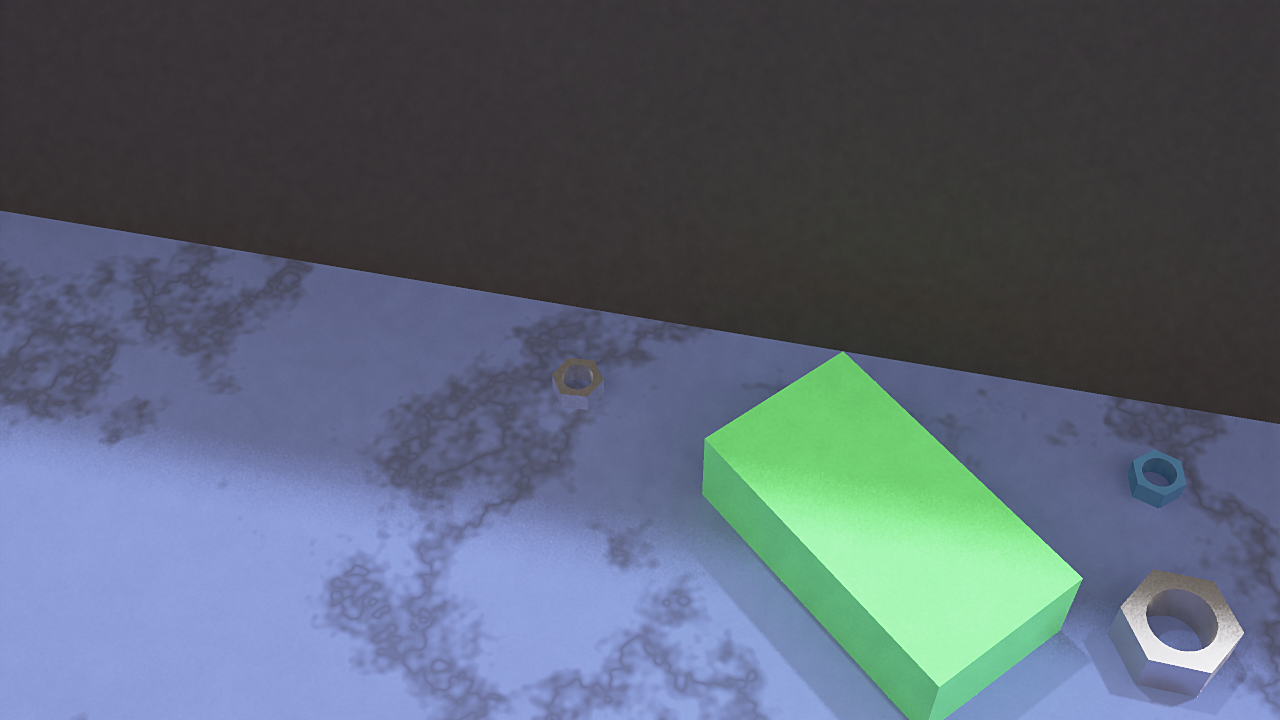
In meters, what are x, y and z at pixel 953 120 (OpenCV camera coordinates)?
(0.056, -0.043, 0.279)

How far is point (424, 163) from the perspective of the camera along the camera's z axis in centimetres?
31.9

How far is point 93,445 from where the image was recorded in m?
0.323

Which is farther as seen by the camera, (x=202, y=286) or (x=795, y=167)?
(x=202, y=286)

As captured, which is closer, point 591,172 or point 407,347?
point 591,172

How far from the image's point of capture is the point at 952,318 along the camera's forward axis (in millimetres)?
321

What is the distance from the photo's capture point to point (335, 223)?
0.340 metres

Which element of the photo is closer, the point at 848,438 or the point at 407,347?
the point at 848,438

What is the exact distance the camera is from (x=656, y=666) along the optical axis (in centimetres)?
29.1

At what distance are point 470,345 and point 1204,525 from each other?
156 millimetres

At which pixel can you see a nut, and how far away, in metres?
[1162,468], 0.315 metres

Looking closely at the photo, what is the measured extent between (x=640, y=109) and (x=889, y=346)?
7.9 centimetres

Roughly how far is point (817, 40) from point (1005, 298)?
7.3 cm

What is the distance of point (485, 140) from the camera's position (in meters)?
0.309

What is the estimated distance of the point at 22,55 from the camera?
1.049 ft

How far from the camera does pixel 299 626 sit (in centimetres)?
29.7

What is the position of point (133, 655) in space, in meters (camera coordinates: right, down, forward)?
(-0.096, 0.056, 0.293)

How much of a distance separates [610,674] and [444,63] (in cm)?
11.9
